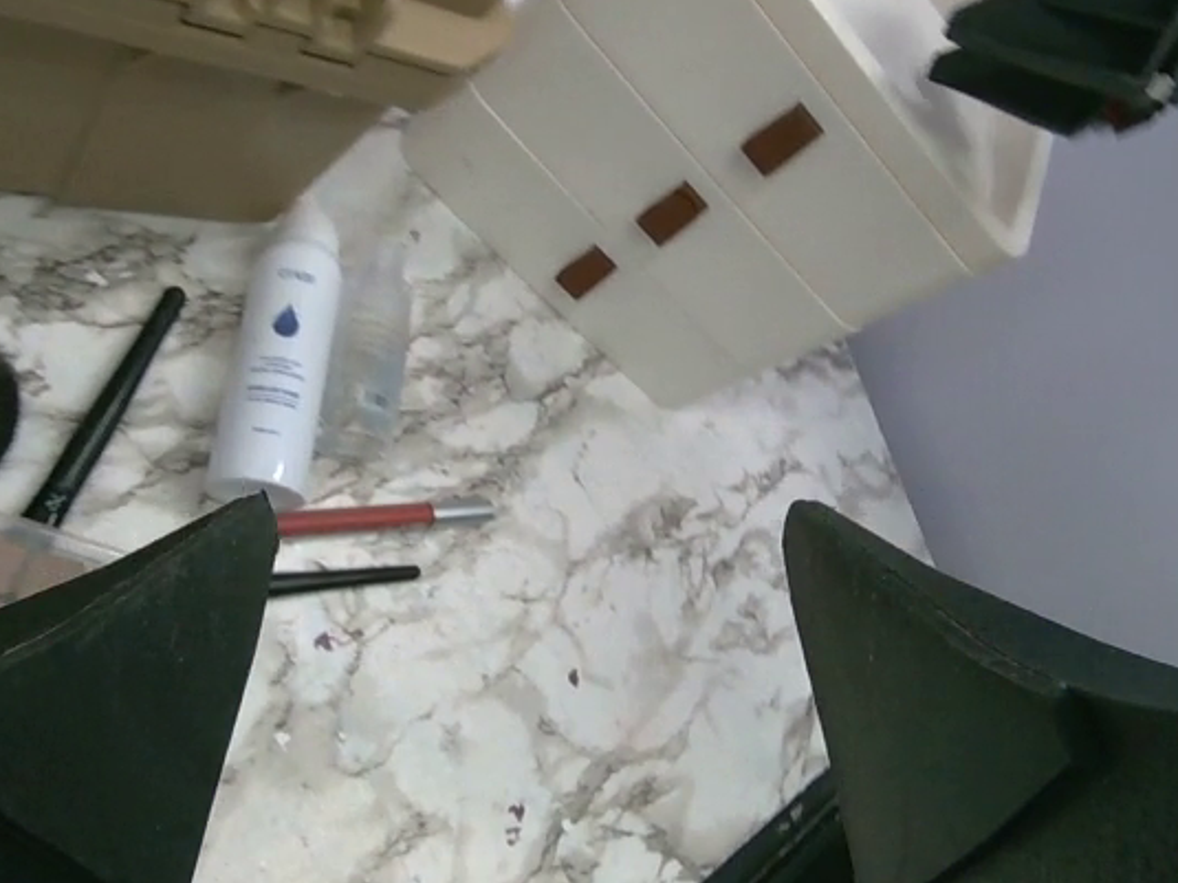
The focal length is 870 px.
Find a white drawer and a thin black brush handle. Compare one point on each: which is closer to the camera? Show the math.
White drawer: at (699, 51), depth ~ 41.9 cm
Thin black brush handle: at (53, 503), depth ~ 34.1 cm
Comparison: 34.1 < 41.9
Closer: thin black brush handle
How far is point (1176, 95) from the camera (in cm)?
35.3
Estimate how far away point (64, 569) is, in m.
0.328
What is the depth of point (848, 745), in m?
0.117
